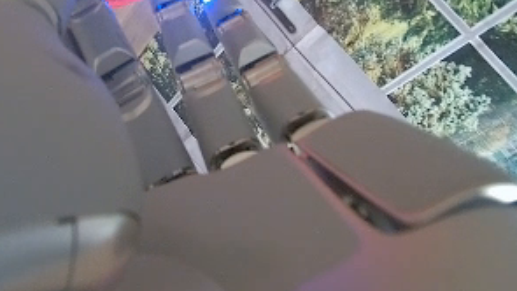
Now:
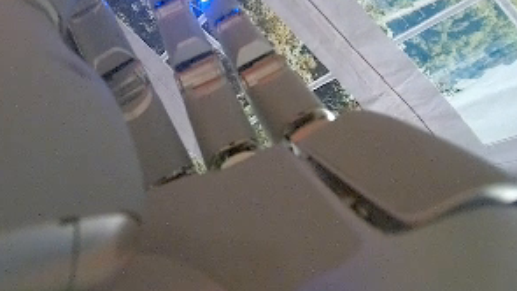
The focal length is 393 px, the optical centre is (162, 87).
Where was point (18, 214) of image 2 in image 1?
on the gripper
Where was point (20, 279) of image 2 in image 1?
on the gripper
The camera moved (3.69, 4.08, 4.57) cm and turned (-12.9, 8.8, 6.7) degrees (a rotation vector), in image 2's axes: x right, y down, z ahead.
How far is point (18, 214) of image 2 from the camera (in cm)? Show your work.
In image 1: it moves with the camera, so can't triangulate
Depth ≈ 4.7 cm
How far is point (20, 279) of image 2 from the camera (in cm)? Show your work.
In image 1: it moves with the camera, so can't triangulate
Depth ≈ 4.7 cm
